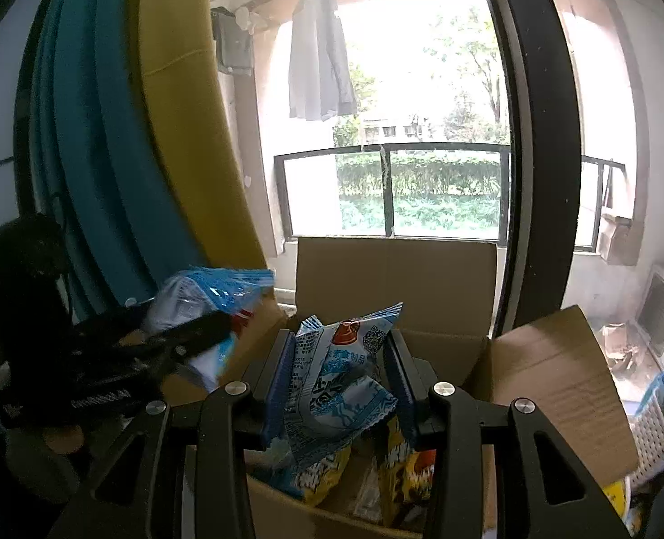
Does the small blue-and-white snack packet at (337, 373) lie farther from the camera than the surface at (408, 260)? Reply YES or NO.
NO.
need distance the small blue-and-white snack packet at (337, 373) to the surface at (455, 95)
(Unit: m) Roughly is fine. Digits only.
1.65
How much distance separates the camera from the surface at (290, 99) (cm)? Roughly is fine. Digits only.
104
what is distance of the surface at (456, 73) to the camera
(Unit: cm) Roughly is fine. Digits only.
115
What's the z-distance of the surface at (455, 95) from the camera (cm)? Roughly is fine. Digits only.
122
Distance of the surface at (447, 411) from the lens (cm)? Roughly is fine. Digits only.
6
